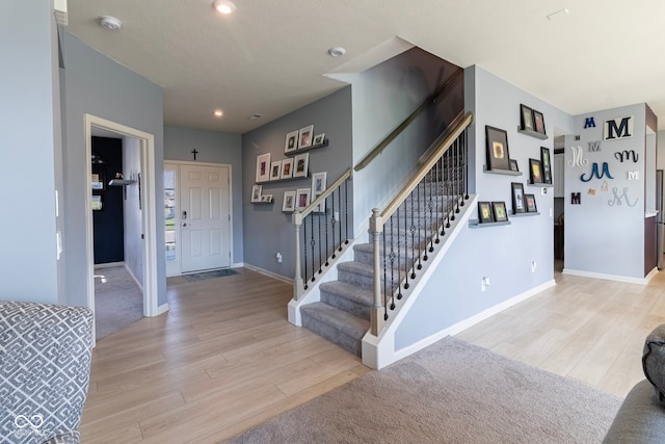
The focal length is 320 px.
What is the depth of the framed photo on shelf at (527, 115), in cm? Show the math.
Edge pixels: (526, 105), (526, 131)
True size ≈ 30.3 cm
Size in the image = 131 − 105 = 26 px
Distance = focal length × true size ÷ size in the image = 320 × 30.3 ÷ 26 = 372.9 cm
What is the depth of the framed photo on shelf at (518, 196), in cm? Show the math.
Edge pixels: (517, 182), (518, 213)
True size ≈ 36.6 cm
Size in the image = √((518 − 517)² + (213 − 182)²) = 31 px
Distance = focal length × true size ÷ size in the image = 320 × 36.6 ÷ 31 = 377.8 cm
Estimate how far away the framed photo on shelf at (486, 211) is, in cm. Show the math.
Edge pixels: (485, 201), (485, 223)
True size ≈ 22.2 cm
Size in the image = 223 − 201 = 22 px
Distance = focal length × true size ÷ size in the image = 320 × 22.2 ÷ 22 = 322.9 cm
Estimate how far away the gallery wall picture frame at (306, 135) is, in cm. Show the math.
Edge pixels: (306, 126), (304, 148)
True size ≈ 30.4 cm
Size in the image = √((306 − 304)² + (148 − 126)²) = 22 px
Distance = focal length × true size ÷ size in the image = 320 × 30.4 ÷ 22 = 442.2 cm
